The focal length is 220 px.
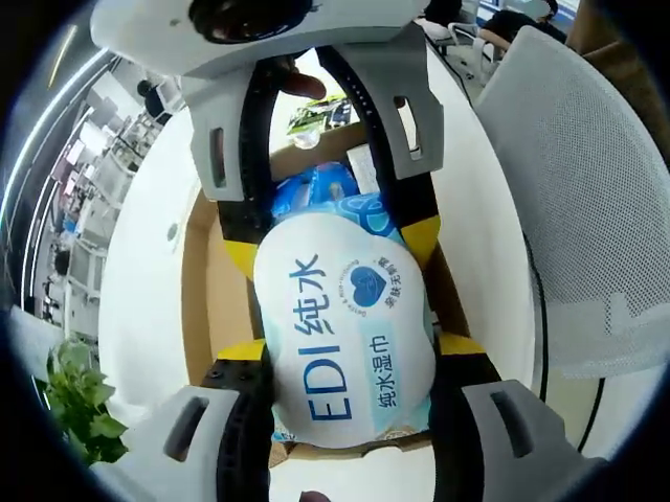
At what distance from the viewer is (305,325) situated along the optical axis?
8.7 centimetres

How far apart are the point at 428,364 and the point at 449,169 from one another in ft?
0.853

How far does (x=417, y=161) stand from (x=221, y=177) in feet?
0.275

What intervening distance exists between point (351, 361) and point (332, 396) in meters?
0.018

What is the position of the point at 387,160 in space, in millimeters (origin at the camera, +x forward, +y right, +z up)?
(81, 17, 32)

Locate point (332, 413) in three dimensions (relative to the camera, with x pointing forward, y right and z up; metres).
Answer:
(0.073, -0.005, -0.071)

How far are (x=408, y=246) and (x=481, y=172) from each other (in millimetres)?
236

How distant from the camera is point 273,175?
0.783 ft

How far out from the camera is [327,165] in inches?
9.70

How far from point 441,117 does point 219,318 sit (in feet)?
0.955

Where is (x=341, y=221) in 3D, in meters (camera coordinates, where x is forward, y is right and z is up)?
(0.100, -0.001, 0.010)

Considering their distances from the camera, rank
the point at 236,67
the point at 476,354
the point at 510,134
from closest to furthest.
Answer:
the point at 236,67 → the point at 476,354 → the point at 510,134

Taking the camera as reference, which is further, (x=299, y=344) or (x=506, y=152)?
(x=506, y=152)

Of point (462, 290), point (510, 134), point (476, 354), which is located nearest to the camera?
point (476, 354)

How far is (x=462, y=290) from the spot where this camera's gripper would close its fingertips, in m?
0.155

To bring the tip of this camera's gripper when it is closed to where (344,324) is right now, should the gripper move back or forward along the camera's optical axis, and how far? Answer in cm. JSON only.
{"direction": "back", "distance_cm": 3.9}

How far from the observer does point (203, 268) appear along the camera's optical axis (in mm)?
272

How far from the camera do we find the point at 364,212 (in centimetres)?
10.9

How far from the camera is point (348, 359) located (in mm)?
80

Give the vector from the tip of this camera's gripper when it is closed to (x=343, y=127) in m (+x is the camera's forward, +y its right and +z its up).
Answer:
(0.081, 0.002, 0.169)

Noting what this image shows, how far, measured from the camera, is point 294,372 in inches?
3.16

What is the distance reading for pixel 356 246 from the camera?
0.315ft

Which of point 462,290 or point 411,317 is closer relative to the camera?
point 411,317

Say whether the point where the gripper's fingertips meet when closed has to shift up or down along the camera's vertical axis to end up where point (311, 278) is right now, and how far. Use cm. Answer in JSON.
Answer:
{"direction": "up", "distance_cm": 3.5}

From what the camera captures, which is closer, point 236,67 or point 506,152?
point 236,67

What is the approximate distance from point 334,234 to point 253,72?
7.6cm

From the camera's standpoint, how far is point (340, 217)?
0.332 feet
